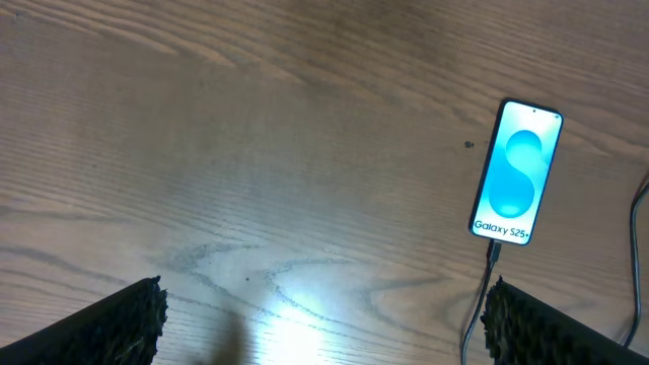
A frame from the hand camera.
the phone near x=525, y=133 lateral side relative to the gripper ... Right
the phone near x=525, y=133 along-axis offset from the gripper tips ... 290 millimetres
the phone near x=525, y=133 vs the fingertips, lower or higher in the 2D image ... Higher
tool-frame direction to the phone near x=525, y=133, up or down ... Down
